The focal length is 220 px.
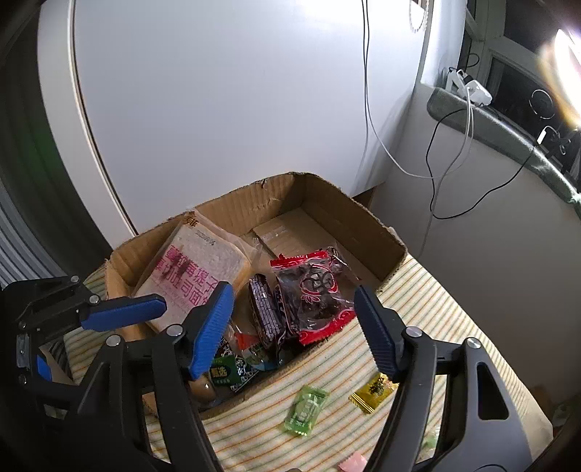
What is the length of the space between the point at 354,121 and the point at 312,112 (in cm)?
11.3

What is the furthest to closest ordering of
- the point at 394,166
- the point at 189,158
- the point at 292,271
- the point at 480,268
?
the point at 394,166
the point at 480,268
the point at 189,158
the point at 292,271

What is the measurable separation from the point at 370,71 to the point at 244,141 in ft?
0.878

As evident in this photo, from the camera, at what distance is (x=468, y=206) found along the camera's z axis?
1.374ft

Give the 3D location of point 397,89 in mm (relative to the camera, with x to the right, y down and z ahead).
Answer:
(231, -309, 381)

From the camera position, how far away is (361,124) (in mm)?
398

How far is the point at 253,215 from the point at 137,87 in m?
0.206

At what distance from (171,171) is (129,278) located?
13.6 cm

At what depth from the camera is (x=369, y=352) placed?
188mm

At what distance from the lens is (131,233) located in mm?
245

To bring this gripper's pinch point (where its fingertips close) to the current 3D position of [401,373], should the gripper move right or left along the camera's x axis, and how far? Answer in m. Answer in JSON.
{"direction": "right", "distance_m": 0.035}

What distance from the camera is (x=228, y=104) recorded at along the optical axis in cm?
23.2

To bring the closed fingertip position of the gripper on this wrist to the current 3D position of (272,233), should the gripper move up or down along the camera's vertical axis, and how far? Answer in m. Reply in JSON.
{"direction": "up", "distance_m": 0.032}

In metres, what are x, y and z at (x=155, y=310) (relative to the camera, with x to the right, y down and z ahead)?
(-0.085, 0.050, 0.115)

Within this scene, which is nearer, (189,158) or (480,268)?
(189,158)

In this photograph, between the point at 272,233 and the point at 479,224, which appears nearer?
the point at 272,233

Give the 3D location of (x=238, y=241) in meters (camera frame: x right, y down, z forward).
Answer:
(-0.043, 0.010, 0.181)

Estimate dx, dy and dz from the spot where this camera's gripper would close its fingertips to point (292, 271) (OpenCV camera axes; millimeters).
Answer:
(0, -1, 62)

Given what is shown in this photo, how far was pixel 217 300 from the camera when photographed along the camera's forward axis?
0.098 m

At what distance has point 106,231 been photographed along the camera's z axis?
213 mm

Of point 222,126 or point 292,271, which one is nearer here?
point 292,271

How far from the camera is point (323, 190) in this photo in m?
0.271

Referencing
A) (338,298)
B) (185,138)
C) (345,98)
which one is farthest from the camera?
(345,98)

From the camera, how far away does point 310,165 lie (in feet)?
1.293

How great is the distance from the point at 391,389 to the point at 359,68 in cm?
44.5

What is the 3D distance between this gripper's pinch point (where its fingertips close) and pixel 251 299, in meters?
0.073

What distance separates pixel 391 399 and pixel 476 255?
485 millimetres
